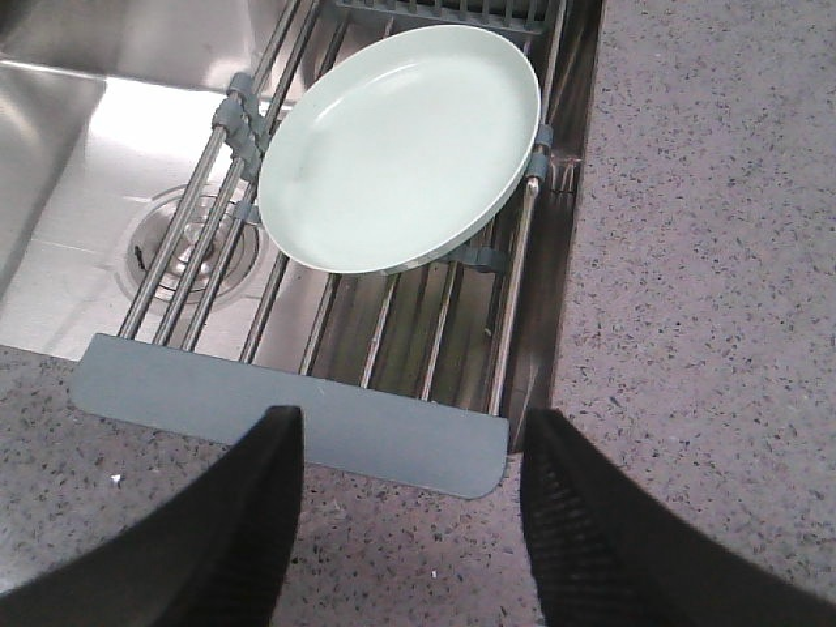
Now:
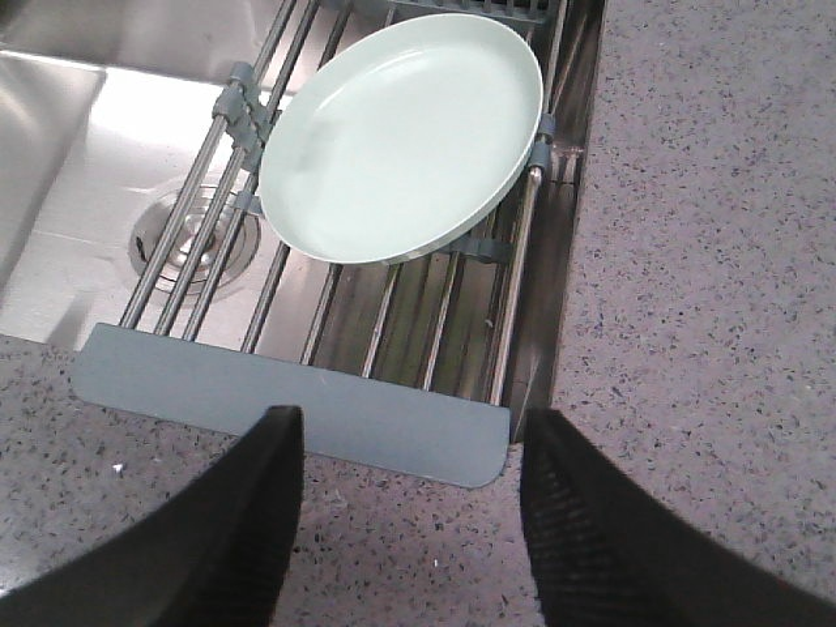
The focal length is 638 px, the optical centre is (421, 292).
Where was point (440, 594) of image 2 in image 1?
[439, 606]
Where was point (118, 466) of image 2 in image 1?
[116, 477]
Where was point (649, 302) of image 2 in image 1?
[647, 312]
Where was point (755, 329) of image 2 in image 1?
[752, 339]
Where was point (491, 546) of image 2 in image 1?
[490, 557]
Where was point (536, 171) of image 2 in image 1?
[533, 181]
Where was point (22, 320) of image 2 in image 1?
[21, 330]
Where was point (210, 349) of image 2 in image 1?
[209, 359]
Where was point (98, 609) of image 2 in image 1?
on the gripper
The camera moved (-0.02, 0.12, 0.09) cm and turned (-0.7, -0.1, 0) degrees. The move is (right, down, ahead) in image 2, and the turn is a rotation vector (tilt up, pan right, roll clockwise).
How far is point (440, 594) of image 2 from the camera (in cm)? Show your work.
Match in image 1: (439, 606)
Lens distortion: small
With the camera's turn undone = (439, 606) rotated by (0.7, 0.1, 0) degrees = (440, 596)
Disparity in y = 596 − 594 = 2 px, too small to triangulate
Estimated depth ≈ 24.4 cm
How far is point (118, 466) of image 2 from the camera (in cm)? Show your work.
Match in image 1: (116, 477)
Lens distortion: small
With the camera's turn undone = (116, 477) rotated by (0.7, 0.1, 0) degrees = (118, 468)
Disparity in y = 468 − 466 = 2 px, too small to triangulate
Estimated depth ≈ 27.1 cm
